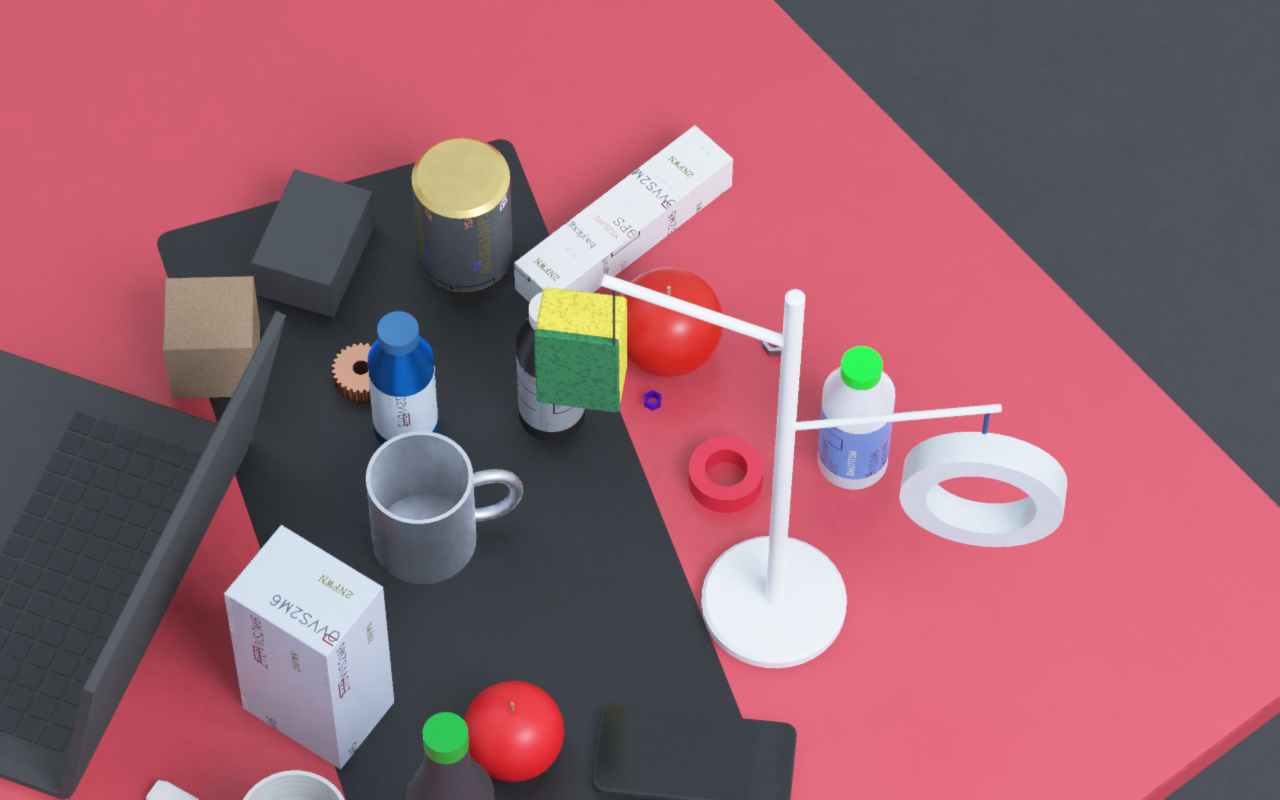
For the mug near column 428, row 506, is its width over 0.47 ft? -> No
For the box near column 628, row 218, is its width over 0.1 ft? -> Yes
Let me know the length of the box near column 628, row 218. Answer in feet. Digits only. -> 0.6
